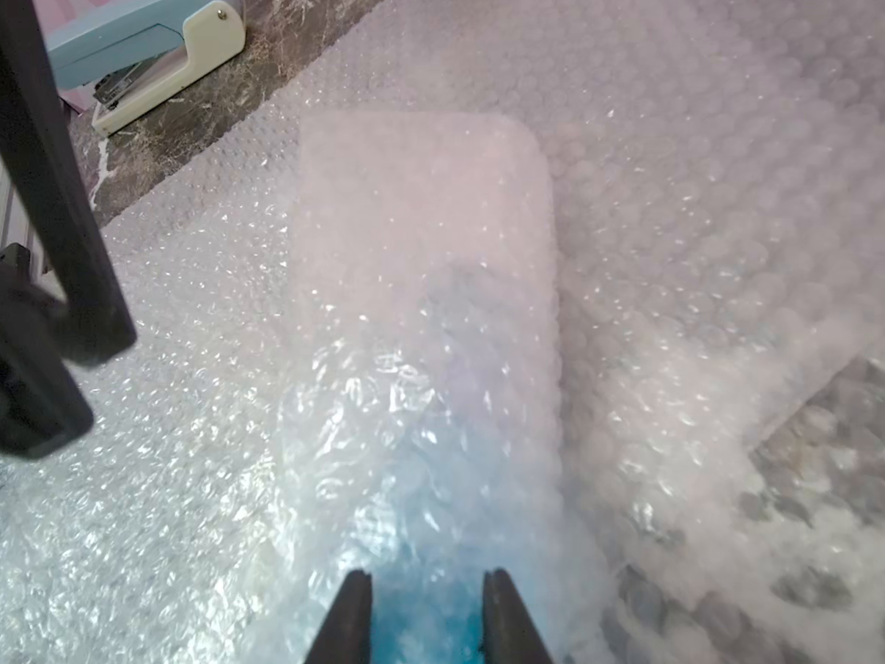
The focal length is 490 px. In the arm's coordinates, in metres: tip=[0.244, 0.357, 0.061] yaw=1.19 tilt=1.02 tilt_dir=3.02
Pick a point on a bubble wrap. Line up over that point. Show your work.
Bubble wrap: at (792, 103)
Where the gripper would land: (440, 599)
Offset right in the picture ≈ 0.114 m
Offset up in the picture ≈ 0.145 m
Picture right, in the arm's axes = (cos(yaw), sin(yaw)) = (cos(1.19), sin(1.19)) = (0.372, 0.928)
Picture up, in the arm's axes = (-sin(yaw), cos(yaw)) = (-0.928, 0.372)
Move = offset right × picture right + offset up × picture up = 0.114 × (0.372, 0.928) + 0.145 × (-0.928, 0.372) = (-0.092, 0.160) m
Target = tip + move = (0.244, 0.357) + (-0.092, 0.160) = (0.152, 0.517) m
Length of the move = √((-0.092)² + 0.160²) = 0.185 m
Lined up already (within 0.02 m)? 0.185 ≥ 0.02, so no
